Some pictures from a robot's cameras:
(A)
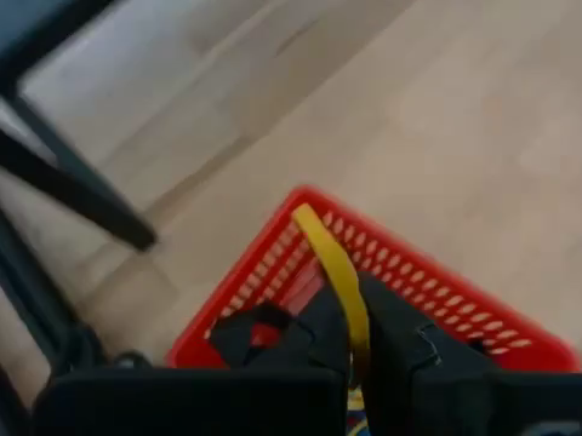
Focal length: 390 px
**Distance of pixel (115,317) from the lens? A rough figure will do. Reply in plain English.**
Around 26 cm.

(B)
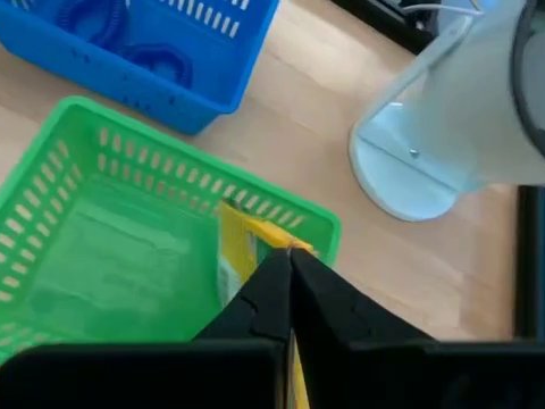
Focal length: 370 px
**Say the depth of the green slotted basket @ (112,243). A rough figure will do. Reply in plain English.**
That's 21 cm.

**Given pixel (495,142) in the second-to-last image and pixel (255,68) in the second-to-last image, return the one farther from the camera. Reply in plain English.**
The farther one is pixel (255,68) in the second-to-last image.

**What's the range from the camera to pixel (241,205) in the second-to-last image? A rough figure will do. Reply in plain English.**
Looks like 27 cm.

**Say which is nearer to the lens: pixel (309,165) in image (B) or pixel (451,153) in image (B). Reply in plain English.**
It's pixel (451,153) in image (B).

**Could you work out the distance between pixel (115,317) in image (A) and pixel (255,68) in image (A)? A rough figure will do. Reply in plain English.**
I'd say 21 cm.

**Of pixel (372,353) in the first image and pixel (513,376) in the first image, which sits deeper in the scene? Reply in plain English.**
It would be pixel (372,353) in the first image.

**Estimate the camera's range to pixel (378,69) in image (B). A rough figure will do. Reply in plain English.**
Somewhere near 34 cm.

